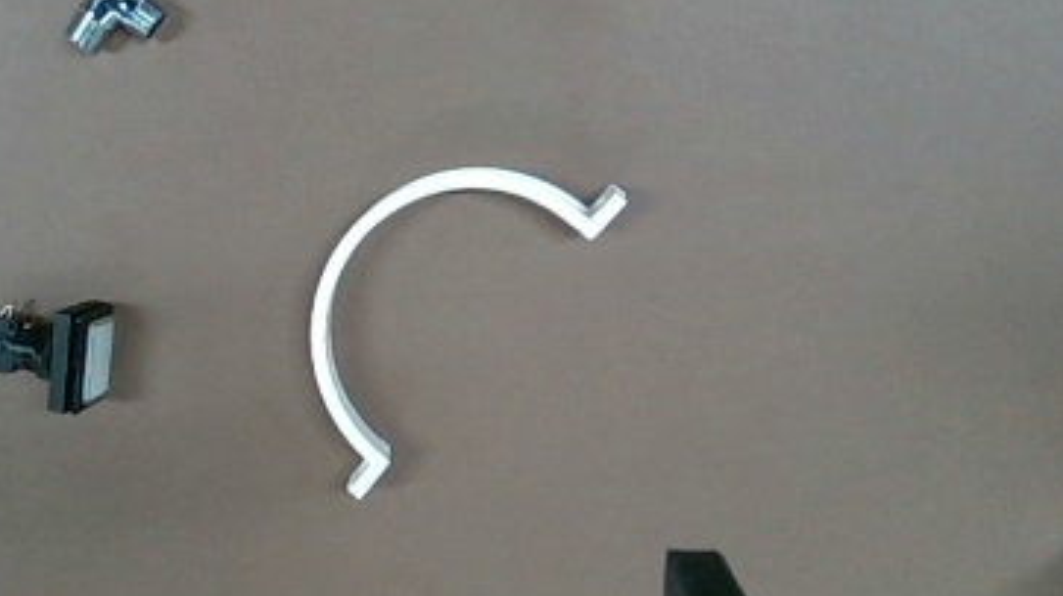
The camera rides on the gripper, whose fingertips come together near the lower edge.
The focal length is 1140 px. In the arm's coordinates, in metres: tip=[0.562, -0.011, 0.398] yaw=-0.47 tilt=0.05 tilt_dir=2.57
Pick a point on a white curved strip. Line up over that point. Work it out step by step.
White curved strip: pixel (327, 315)
Where the gripper would land: (424, 205)
Gap right in the picture ~ -0.048 m
Gap up in the picture ~ -0.052 m
Picture right, in the arm's axes = (cos(yaw), sin(yaw)) = (cos(-0.47), sin(-0.47)) = (0.892, -0.453)
Picture up, in the arm's axes = (-sin(yaw), cos(yaw)) = (0.453, 0.892)
Move = gap right * picture right + gap up * picture up = -0.048 * (0.892, -0.453) + (-0.052) * (0.453, 0.892) = (-0.066, -0.025) m
Goal = tip + move = (0.562, -0.011) + (-0.066, -0.025) = (0.496, -0.036) m
Distance to move = sqrt((-0.066)**2 + (-0.025)**2) = 0.071 m
Lined up before moving (within 0.02 m)? 0.071 >= 0.02, so no
